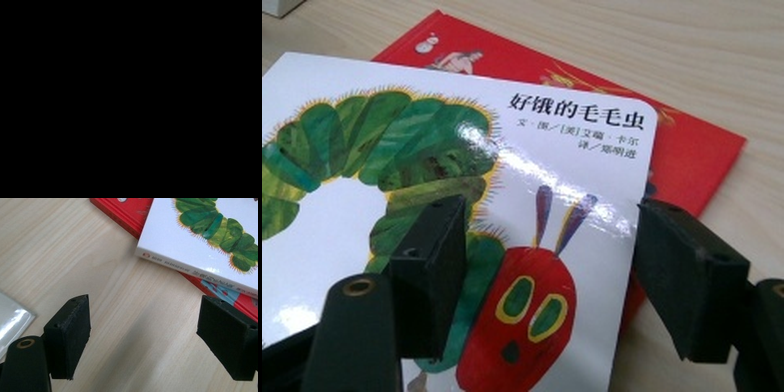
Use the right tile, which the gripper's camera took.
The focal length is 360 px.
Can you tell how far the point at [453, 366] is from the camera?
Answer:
Roughly 8.3 cm
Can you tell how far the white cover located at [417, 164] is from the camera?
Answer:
Roughly 11.2 cm
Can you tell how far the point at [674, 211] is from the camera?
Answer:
Roughly 8.6 cm
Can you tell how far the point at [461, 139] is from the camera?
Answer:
Roughly 11.9 cm
